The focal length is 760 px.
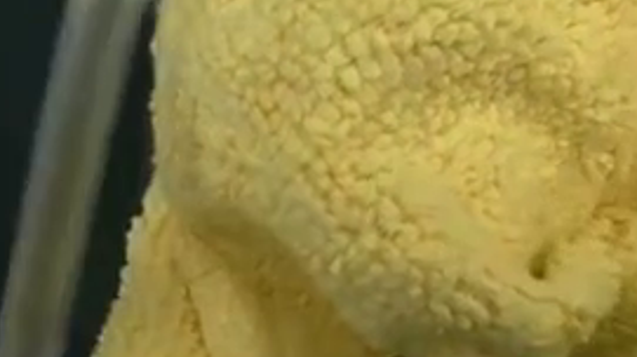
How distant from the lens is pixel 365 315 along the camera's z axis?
0.08m

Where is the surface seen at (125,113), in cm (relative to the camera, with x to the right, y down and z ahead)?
(-4.5, -1.5, 19.1)

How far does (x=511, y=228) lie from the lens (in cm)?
8.5

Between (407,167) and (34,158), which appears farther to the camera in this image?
(34,158)

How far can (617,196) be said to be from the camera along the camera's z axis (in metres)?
0.09

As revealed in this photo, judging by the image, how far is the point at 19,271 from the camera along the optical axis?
19.4 cm

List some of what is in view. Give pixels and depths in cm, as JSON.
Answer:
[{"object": "bright yellow towel", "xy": [428, 106], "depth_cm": 8.7}]

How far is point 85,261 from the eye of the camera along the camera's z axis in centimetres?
19.4

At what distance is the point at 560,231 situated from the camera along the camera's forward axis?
3.51 inches

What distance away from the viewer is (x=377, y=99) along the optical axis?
0.09 m

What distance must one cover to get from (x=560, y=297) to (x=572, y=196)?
0.01 m

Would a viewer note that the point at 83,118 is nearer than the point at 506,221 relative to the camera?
No

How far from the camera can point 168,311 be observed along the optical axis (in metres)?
0.10

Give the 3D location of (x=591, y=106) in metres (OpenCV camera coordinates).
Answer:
(0.032, -0.008, 0.088)

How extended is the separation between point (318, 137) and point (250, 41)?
0.01m

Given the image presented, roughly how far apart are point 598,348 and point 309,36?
5.2 cm
